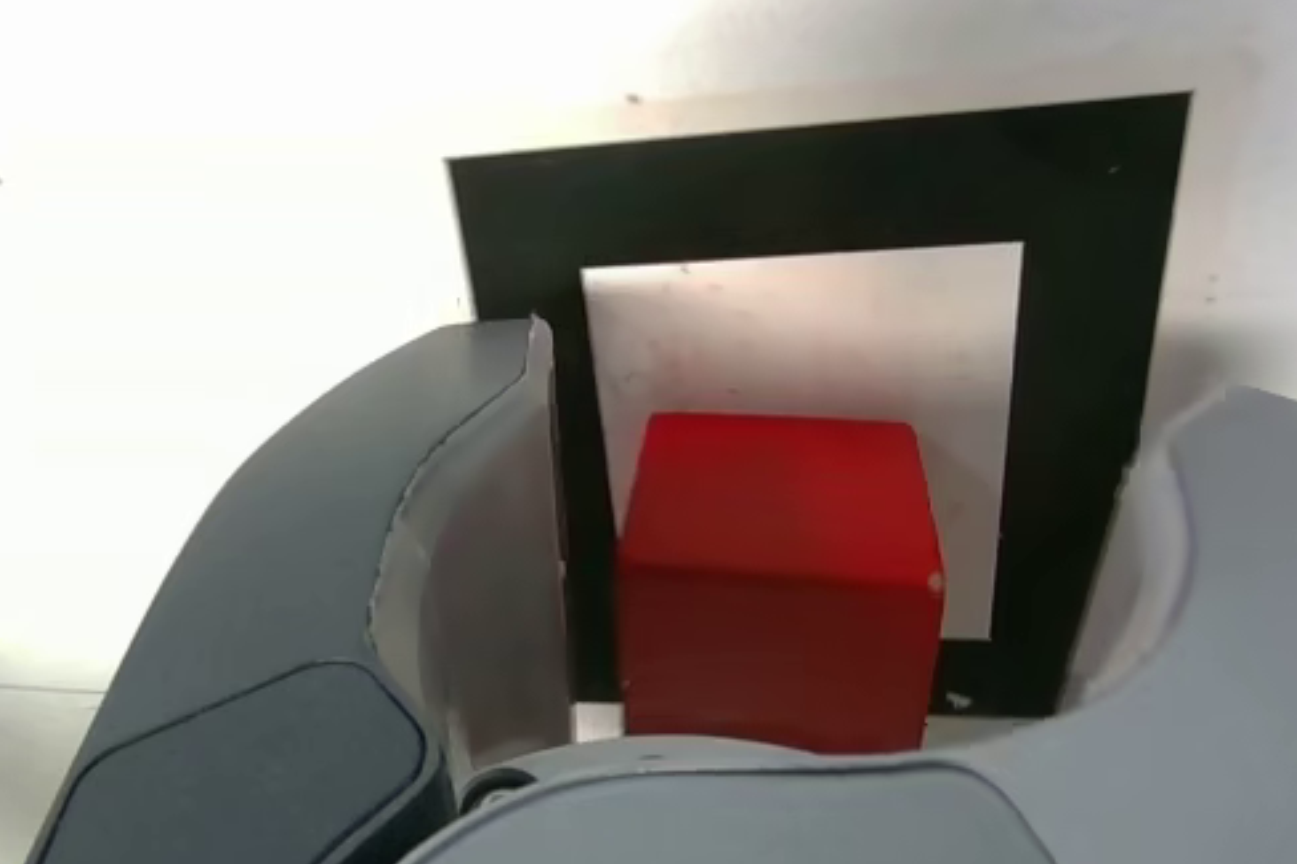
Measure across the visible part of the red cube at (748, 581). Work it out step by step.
Physical size: about 3.9 cm
Edge pixels: (621, 575), (942, 591)
Size in pixels = sqrt((942 - 621)^2 + (591 - 575)^2) = 321 px
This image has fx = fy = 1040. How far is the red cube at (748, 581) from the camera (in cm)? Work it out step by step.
Distance = focal length * physical size / size in pixels = 1040 * 3.9 / 321 = 12.6 cm
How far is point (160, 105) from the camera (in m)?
0.156
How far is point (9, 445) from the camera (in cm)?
19.7
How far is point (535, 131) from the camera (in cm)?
14.7
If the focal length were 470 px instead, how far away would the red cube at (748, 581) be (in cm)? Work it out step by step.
Distance = focal length * physical size / size in pixels = 470 * 3.9 / 321 = 5.7 cm
